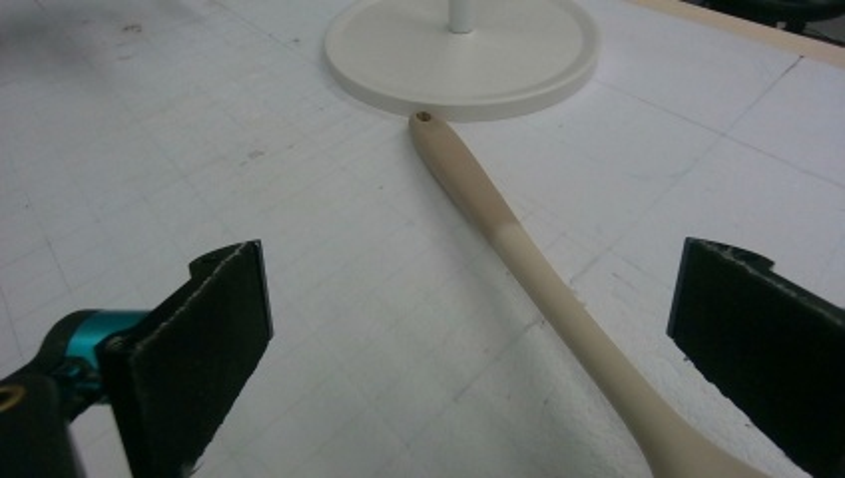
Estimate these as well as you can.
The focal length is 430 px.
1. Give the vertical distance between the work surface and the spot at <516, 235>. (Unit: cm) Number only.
2.2
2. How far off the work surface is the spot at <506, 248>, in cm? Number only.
1.8
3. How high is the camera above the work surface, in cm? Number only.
16.1
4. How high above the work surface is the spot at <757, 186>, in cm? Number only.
0.0
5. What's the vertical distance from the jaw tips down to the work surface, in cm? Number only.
7.1
